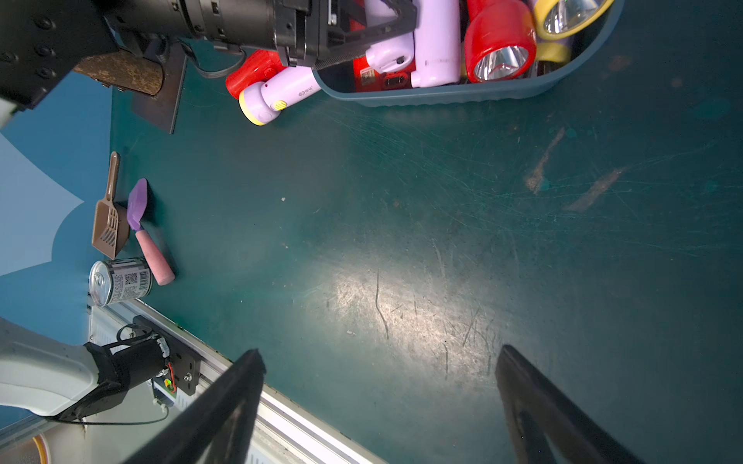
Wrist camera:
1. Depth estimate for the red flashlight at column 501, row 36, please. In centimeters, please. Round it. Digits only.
17
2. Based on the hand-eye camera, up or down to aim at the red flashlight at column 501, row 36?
up
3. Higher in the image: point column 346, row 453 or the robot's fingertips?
the robot's fingertips
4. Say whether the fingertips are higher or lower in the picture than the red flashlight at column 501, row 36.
lower
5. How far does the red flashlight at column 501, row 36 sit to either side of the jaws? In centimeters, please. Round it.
8 right
